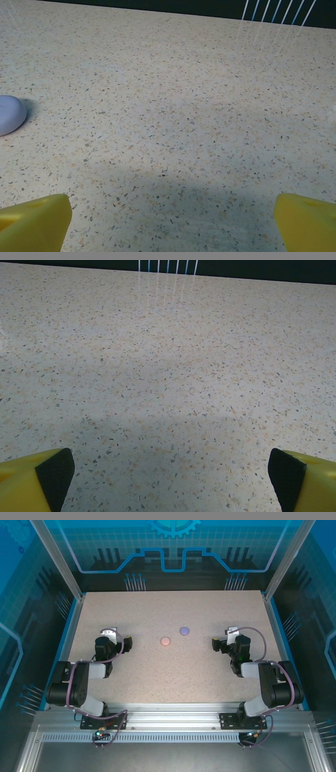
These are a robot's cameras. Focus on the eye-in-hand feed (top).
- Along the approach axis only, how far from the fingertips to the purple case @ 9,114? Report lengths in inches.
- 4.7 in
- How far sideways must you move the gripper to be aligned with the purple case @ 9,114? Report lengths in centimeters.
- Left 16.0 cm
